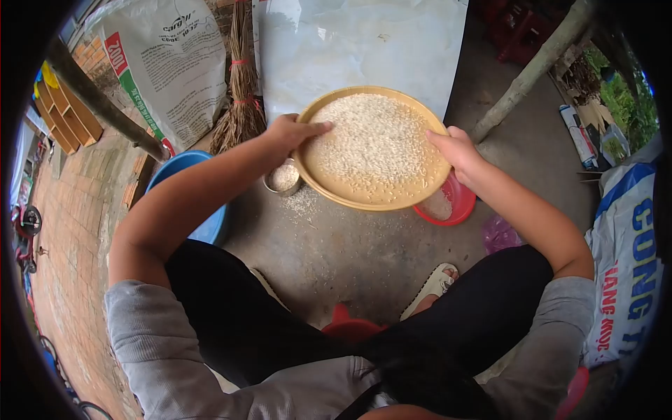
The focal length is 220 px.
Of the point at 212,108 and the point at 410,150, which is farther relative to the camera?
the point at 212,108

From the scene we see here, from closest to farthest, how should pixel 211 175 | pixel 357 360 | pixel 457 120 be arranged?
pixel 211 175
pixel 357 360
pixel 457 120

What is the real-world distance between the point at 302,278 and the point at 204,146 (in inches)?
25.95

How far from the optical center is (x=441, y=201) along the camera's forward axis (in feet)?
2.267

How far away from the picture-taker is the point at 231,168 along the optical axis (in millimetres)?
244

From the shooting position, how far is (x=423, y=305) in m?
0.552

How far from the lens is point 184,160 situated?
59.2cm

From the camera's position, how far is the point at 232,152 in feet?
0.801

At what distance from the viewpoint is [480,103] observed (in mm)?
821

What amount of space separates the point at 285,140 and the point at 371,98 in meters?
0.206

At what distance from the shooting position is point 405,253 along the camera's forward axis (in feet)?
2.169

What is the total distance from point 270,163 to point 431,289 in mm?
566

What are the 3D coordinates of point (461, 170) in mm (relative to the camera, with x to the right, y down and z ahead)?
(178, -57, 280)

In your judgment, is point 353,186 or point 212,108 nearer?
point 353,186

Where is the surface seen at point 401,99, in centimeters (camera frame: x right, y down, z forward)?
(12.3, -22.2, 38.4)

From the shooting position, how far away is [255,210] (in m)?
0.689

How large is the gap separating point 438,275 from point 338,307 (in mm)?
325

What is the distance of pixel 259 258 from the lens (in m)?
0.658

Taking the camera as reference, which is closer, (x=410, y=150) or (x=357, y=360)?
(x=357, y=360)

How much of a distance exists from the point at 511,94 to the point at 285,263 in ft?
3.171

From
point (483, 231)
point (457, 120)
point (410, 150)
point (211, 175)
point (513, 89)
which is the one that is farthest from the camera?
point (457, 120)

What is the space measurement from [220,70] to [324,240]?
72.9cm

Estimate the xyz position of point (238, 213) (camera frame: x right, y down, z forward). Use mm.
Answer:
(-349, 14, 674)
